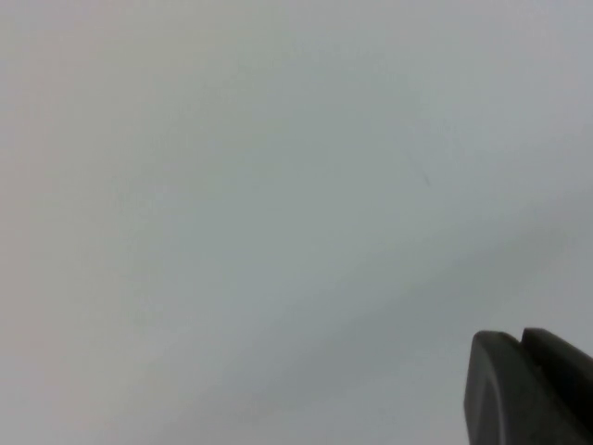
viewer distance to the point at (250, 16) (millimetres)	247
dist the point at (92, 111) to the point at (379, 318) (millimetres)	159
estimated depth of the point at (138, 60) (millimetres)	250
